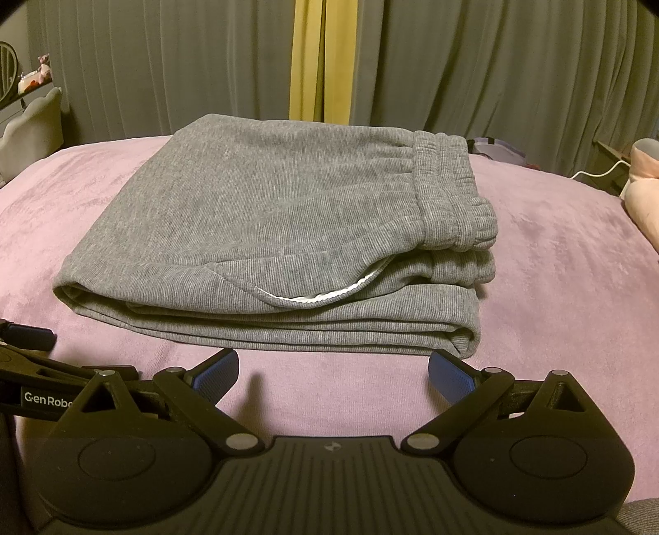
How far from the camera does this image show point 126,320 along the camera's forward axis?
182mm

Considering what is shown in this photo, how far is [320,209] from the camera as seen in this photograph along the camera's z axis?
0.206 m

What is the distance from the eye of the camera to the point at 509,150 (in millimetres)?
948

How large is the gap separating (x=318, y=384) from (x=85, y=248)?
0.215m

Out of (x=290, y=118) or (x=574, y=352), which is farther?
(x=290, y=118)

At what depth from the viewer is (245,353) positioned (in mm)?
185

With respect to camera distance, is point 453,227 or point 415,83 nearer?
point 453,227

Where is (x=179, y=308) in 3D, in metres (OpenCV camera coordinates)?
(-0.096, 0.013, 0.168)

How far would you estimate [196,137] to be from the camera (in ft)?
0.908

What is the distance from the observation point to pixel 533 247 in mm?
268

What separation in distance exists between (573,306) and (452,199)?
15.8cm

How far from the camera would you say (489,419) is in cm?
6.9

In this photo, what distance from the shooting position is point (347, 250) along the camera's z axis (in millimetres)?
178

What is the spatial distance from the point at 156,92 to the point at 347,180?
1279 millimetres

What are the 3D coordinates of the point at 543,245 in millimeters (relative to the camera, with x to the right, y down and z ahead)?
(215, -43, 271)

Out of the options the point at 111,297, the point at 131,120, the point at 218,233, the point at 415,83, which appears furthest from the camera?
the point at 131,120

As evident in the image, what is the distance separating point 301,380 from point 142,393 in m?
0.109

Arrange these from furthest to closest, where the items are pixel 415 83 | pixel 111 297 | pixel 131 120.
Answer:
pixel 131 120
pixel 415 83
pixel 111 297

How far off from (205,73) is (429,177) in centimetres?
116.5

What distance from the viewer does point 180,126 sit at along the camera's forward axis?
1.061m

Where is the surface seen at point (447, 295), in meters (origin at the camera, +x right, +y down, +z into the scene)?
(0.065, 0.005, 0.178)

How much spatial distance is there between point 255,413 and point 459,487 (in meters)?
0.138

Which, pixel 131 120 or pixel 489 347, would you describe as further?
pixel 131 120
